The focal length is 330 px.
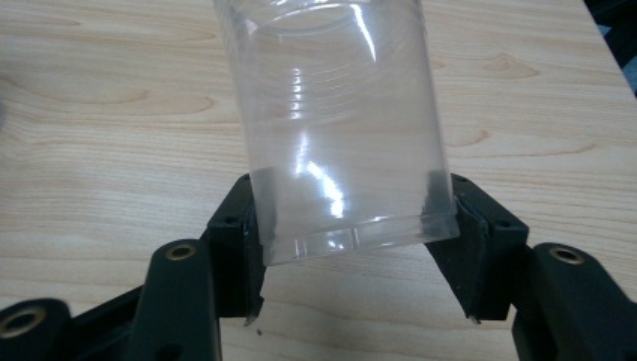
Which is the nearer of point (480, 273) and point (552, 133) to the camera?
point (480, 273)

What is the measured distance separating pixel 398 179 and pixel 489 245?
0.079 ft

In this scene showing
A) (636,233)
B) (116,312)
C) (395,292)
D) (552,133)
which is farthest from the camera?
(552,133)

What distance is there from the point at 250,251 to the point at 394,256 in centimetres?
9.8

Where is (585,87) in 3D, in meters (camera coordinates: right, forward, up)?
(0.182, 0.221, 0.063)

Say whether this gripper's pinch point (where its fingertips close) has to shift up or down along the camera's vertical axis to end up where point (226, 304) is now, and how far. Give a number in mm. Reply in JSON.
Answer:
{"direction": "down", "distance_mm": 22}

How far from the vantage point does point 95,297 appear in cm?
13.9

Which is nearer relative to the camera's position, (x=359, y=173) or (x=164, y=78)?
(x=359, y=173)

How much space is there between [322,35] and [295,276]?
105 millimetres

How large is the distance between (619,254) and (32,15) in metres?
0.396

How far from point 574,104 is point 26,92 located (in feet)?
1.135

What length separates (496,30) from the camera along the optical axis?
0.250m

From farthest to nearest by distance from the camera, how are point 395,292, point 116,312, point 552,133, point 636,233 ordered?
point 552,133 → point 636,233 → point 395,292 → point 116,312

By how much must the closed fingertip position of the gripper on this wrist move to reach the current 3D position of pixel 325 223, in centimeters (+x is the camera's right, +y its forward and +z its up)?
(-0.7, -3.8, -0.3)

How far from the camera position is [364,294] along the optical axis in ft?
0.475

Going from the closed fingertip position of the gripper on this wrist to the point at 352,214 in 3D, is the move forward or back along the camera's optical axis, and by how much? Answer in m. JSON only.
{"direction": "back", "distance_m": 0.038}

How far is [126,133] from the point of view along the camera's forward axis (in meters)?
0.185

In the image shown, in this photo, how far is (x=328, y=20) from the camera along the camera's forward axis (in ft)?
0.252

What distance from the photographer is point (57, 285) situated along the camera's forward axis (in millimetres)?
141

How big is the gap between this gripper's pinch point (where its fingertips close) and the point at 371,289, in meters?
0.056

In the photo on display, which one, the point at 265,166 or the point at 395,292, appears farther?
the point at 395,292

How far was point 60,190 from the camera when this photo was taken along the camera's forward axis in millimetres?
164

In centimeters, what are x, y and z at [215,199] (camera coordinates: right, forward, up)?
(-5.2, 16.6, -1.0)

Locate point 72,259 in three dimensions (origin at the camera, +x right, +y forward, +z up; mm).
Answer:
(-111, 147, -36)

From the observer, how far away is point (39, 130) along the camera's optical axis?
18.3 cm

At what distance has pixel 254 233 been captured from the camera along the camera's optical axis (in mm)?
77
